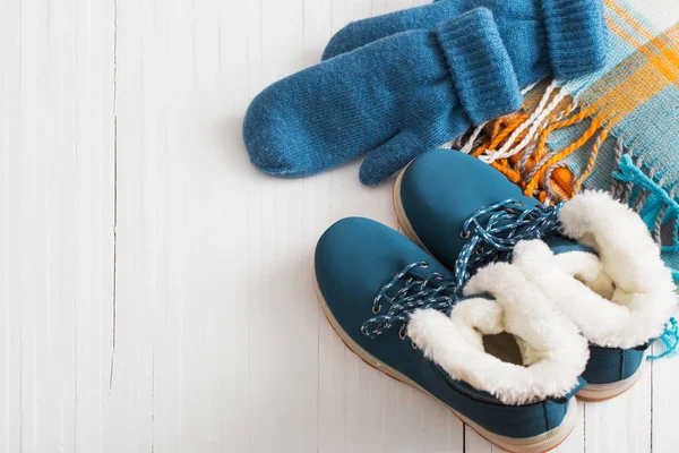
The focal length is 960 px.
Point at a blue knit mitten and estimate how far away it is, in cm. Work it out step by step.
Location: (386, 101)
Opposite edges: (246, 146), (538, 53)
Size in the image = sqrt((538 - 246)**2 + (146 - 53)**2) = 306 px
Real size ~ 26.8 cm
Depth = focal length * real size / size in the image = 960 * 26.8 / 306 = 84.1 cm
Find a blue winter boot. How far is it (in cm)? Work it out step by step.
Location: (559, 263)
Opposite edges: (407, 168), (663, 328)
Size in the image = sqrt((663 - 407)**2 + (328 - 168)**2) = 302 px
Real size ~ 24.0 cm
Depth = focal length * real size / size in the image = 960 * 24.0 / 302 = 76.3 cm
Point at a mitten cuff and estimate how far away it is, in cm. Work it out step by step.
Location: (480, 66)
Opposite edges: (461, 15), (498, 116)
Size in the image = sqrt((498 - 461)**2 + (116 - 15)**2) = 108 px
Real size ~ 9.2 cm
Depth = focal length * real size / size in the image = 960 * 9.2 / 108 = 81.8 cm
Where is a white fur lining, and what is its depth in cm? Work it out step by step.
Location: (496, 317)
Opposite edges: (414, 313), (584, 365)
Size in the image = sqrt((584 - 414)**2 + (365 - 313)**2) = 178 px
Real size ~ 13.2 cm
Depth = focal length * real size / size in the image = 960 * 13.2 / 178 = 71.2 cm
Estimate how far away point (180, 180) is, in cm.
85.6
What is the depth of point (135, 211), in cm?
85.3
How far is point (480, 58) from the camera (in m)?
0.815
